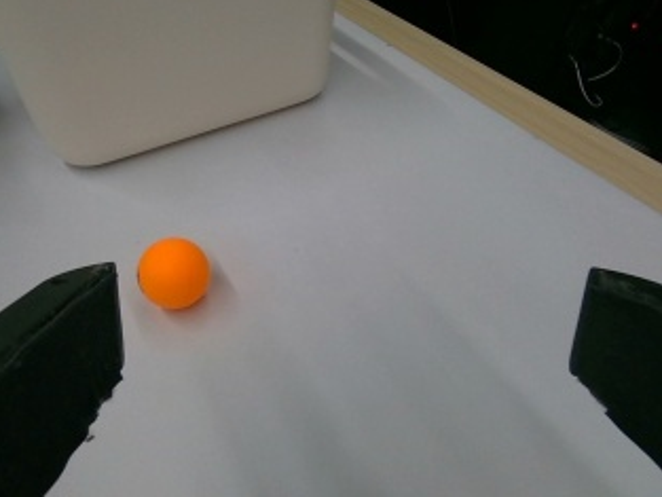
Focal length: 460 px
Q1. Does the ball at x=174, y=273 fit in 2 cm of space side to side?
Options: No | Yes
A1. No

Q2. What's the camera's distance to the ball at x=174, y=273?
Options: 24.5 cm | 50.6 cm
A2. 24.5 cm

